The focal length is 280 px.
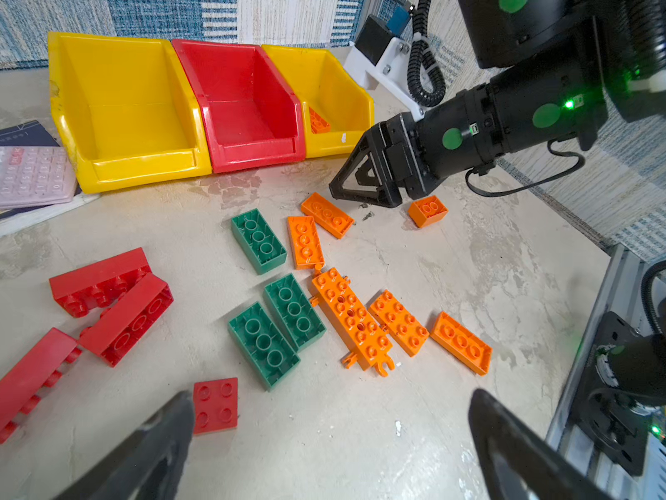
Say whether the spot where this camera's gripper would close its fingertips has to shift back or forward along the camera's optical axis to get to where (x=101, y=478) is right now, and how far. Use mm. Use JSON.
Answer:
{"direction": "back", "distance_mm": 36}

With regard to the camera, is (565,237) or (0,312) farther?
(565,237)

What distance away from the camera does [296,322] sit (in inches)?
10.16

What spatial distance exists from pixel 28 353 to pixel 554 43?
0.387 m

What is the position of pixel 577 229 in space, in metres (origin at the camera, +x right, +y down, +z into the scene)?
(0.472, -0.038, 0.543)

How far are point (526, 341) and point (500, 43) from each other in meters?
0.315

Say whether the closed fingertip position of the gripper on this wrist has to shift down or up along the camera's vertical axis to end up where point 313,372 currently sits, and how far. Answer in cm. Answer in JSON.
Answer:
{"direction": "down", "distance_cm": 5.7}

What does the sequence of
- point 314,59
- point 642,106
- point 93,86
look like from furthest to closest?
point 314,59, point 93,86, point 642,106

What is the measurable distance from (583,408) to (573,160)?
1.409ft

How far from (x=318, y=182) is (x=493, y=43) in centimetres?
25.8

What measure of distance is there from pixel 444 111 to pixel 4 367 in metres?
0.381

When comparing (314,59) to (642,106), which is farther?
(314,59)

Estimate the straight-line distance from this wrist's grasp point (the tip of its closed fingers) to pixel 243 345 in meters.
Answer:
0.158

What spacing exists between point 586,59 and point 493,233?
0.996 ft

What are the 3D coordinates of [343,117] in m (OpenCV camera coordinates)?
(0.017, -0.207, 0.461)

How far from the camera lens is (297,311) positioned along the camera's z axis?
0.271 meters

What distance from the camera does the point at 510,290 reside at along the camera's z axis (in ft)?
1.272

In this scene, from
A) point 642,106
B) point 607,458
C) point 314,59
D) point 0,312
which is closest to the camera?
point 642,106

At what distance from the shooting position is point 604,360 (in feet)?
1.086

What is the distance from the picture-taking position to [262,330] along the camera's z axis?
25.6cm

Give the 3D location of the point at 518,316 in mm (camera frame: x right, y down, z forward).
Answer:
(240, 80, 366)

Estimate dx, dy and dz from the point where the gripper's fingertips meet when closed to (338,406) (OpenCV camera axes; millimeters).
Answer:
(6, 81, 156)

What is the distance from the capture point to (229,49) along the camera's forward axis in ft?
1.259

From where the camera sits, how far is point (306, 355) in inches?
10.50

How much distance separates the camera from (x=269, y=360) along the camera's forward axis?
243 mm

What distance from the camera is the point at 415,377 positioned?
0.285 meters
